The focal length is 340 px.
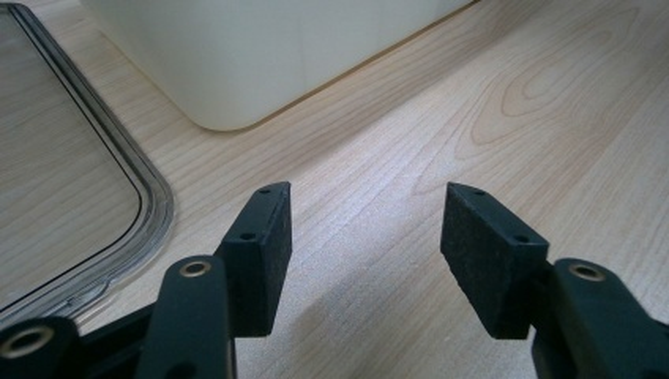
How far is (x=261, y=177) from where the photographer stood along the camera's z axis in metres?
0.158

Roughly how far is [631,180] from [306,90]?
16.0cm

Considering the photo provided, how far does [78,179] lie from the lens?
0.158m

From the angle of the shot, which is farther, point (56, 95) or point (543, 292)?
point (56, 95)

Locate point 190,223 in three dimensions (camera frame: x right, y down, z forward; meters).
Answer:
(-0.061, 0.014, 0.144)

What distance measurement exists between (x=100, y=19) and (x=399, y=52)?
19.2cm

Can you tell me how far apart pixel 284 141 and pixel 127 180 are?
0.244 ft

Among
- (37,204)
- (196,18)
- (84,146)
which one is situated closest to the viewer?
(196,18)

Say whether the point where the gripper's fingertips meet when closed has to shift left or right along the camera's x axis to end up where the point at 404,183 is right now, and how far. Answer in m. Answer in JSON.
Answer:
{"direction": "right", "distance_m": 0.022}

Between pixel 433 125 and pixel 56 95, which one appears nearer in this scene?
pixel 433 125

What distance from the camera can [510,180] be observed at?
15.4 cm

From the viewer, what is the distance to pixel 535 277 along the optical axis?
68 mm

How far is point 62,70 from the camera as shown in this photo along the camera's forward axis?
0.691ft

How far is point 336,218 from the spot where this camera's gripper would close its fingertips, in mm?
32

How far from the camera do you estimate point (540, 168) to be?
158 millimetres

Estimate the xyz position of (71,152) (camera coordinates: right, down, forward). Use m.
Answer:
(-0.131, -0.019, 0.169)

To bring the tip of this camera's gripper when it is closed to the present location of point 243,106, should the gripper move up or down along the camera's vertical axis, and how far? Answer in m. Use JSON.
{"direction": "up", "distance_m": 0.047}

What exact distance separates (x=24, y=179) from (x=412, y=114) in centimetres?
19.2

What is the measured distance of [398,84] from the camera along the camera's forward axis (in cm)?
20.0

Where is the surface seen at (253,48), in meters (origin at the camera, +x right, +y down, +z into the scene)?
(-0.035, -0.061, 0.146)

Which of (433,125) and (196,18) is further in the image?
(433,125)

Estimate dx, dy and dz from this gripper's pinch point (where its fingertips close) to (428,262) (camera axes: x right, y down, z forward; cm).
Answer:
(2.6, 2.0, 1.7)

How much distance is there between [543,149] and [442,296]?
96 millimetres

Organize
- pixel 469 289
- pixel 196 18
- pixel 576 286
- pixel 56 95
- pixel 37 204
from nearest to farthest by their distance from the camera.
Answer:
pixel 576 286 → pixel 469 289 → pixel 196 18 → pixel 37 204 → pixel 56 95

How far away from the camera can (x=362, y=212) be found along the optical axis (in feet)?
0.477

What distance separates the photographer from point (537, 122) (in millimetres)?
177

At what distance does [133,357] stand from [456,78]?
0.203 meters
